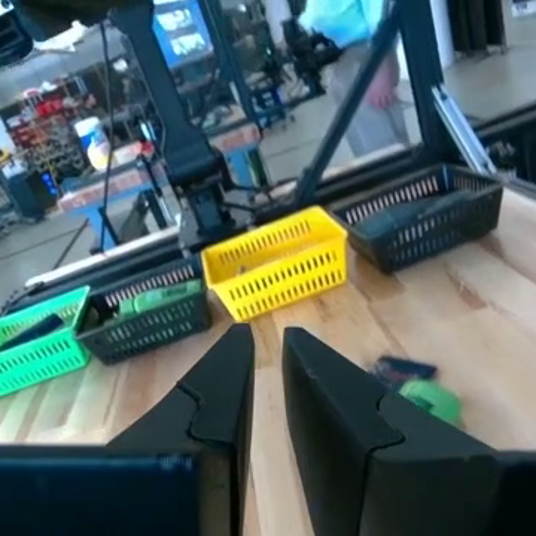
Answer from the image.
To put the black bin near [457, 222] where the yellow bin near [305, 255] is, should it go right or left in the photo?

Left

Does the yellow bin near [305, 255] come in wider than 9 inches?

No

